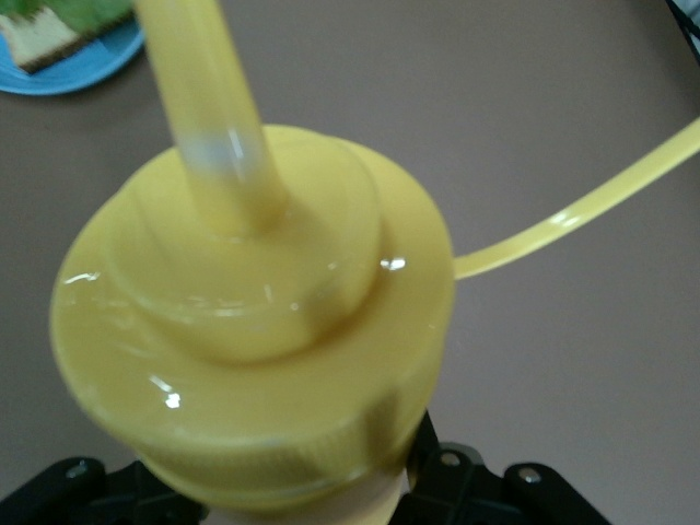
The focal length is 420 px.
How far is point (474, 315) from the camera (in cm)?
37.1
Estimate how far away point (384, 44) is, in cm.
35.8
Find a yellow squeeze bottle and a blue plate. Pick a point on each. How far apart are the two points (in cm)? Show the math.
Yellow squeeze bottle: at (252, 308), depth ≈ 7.7 cm
Blue plate: at (101, 59), depth ≈ 33.4 cm
Difference across the image ≈ 25.0 cm
Depth difference = 33.4 - 7.7 = 25.7 cm
Total distance = √(difference across the image² + depth difference²) = √(25.0² + 25.7²) = 35.9 cm
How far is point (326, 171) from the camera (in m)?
0.097
